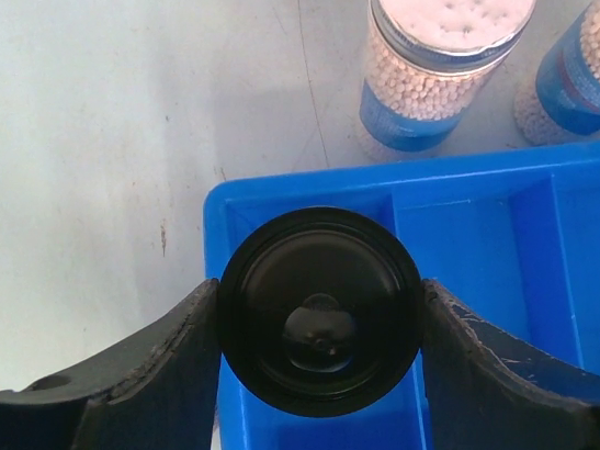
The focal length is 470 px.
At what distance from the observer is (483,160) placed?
0.708ft

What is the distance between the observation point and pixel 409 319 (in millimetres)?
134

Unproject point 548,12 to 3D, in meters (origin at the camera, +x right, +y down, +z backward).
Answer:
(0.168, -0.143, -0.308)

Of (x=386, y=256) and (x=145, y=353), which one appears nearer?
(x=145, y=353)

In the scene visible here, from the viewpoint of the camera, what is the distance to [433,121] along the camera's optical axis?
0.706 ft

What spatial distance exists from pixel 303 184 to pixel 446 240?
0.118 metres

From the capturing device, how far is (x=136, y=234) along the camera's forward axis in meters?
0.310

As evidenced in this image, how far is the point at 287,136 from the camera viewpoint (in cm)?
31.1

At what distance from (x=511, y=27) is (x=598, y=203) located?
0.183m

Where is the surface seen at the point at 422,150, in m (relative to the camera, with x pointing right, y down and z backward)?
(0.075, -0.045, -0.282)

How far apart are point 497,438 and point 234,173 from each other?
0.255 meters

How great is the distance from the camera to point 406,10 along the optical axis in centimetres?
15.9

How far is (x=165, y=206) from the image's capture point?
311 millimetres

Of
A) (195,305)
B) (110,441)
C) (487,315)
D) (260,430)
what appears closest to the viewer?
(110,441)

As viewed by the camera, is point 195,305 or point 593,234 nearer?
point 195,305

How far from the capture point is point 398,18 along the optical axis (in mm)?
159

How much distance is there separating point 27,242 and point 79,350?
0.078 m

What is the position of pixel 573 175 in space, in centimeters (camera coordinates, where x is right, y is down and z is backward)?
(14.4, -2.6, -23.9)

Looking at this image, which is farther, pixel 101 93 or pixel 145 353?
pixel 101 93

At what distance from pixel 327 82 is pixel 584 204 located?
18.2 centimetres

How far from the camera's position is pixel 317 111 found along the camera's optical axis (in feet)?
1.022

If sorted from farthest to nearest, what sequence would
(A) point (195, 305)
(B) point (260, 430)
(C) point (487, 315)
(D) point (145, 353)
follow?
(C) point (487, 315)
(B) point (260, 430)
(A) point (195, 305)
(D) point (145, 353)

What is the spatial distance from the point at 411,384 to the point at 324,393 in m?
0.147
